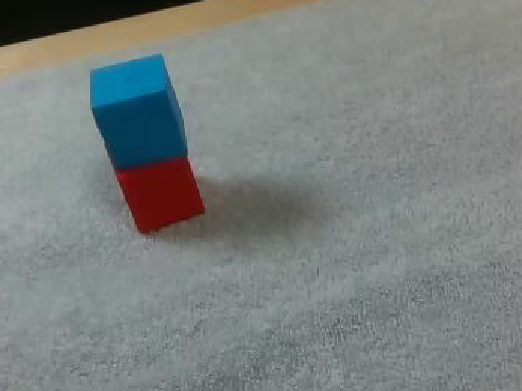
Input: Can I get the width of the red cube at pixel column 161, row 193?
Output: About 0.038 meters
Input: How wide must the gripper open to fit around the blue cube at pixel column 134, row 104?
Output: About 0.042 meters
Input: What's the depth to the blue cube at pixel column 134, row 104?
Output: About 0.459 meters
